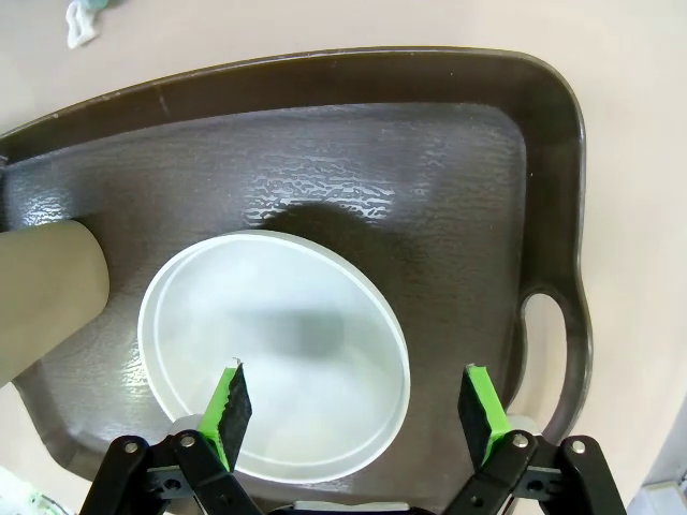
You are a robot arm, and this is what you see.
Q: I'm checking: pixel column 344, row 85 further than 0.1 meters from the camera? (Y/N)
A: Y.
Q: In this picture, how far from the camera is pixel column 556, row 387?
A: About 0.188 meters.
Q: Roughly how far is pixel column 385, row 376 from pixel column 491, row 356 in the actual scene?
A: About 0.064 meters.
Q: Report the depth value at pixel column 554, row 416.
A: About 0.162 meters.
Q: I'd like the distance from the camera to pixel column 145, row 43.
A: About 0.168 meters.
